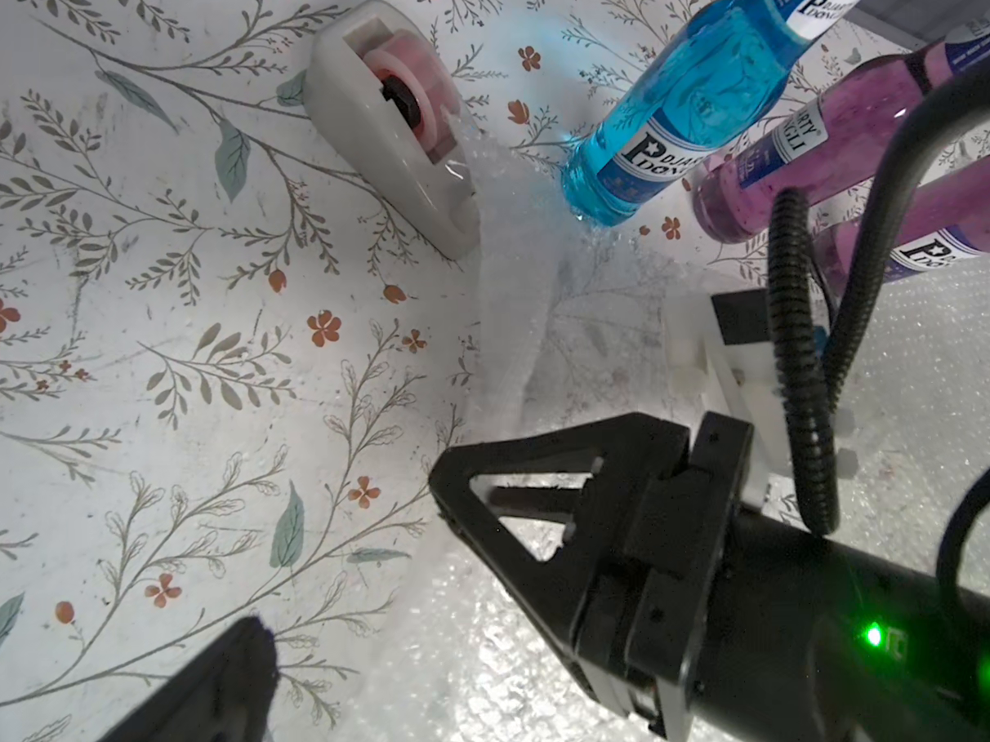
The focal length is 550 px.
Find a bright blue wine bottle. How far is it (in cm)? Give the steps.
Pixel: (713, 82)
Opposite edges: (716, 0), (789, 71)
Size in pixels = √((789 - 716)² + (71 - 0)²) = 102 px
Physical size ≈ 4.2 cm
Depth = focal length · physical size / size in pixels = 550 · 4.2 / 102 = 22.6 cm
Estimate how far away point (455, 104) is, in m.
0.272
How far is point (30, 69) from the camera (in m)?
0.249
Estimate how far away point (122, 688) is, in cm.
22.0
